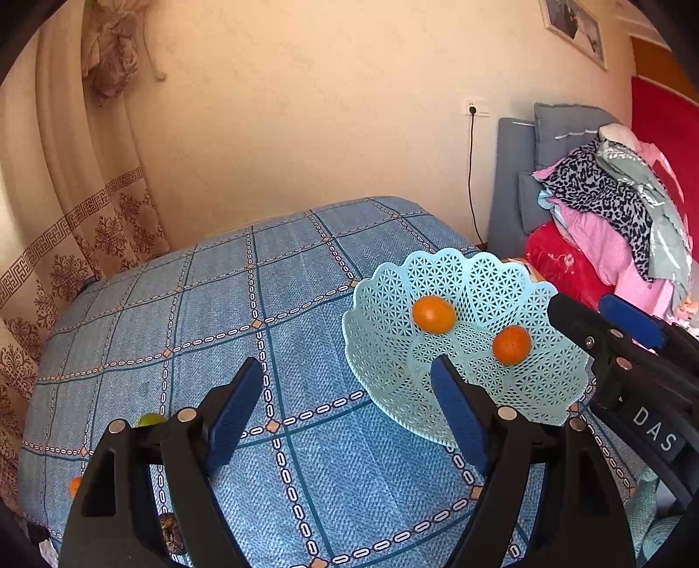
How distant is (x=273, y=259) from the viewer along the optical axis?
40.2cm

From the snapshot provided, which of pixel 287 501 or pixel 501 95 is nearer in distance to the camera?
pixel 287 501

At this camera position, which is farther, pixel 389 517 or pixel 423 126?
pixel 423 126

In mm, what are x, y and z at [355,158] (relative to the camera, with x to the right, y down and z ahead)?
(38, -553, 1047)

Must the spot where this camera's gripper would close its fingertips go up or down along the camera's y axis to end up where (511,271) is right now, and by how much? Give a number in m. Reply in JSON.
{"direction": "up", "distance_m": 0.053}

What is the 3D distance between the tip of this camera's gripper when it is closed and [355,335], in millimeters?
83

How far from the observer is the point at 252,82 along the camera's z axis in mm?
743

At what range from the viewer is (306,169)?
3.352 feet

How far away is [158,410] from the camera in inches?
8.34

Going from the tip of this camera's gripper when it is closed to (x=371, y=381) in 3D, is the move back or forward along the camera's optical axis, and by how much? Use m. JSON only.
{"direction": "forward", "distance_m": 0.049}

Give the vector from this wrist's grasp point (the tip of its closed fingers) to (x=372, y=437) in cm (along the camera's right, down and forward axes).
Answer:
(2.1, 8.4, 6.0)

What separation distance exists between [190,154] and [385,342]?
1.057 m

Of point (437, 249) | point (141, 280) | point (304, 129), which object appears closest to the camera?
point (437, 249)

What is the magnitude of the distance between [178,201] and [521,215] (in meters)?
1.644

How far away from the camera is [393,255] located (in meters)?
0.359

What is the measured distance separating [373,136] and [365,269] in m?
0.914

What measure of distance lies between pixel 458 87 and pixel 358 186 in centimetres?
71.6

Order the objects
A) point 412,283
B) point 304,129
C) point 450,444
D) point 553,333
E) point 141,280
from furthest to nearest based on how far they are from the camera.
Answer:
point 304,129
point 141,280
point 412,283
point 553,333
point 450,444

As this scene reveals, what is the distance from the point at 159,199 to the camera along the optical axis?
0.888 meters

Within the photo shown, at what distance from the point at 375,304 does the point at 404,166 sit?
1.066m

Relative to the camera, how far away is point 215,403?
77 mm

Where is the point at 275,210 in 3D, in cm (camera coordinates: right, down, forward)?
(-30.5, -33.4, 108.7)

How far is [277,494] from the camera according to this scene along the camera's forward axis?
15.8cm

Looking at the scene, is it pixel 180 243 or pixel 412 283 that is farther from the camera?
pixel 180 243

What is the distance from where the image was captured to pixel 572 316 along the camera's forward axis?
95 mm

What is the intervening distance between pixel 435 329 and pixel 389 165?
3.428 ft

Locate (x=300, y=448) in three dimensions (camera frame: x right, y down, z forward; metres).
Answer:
(-0.038, 0.130, 0.189)
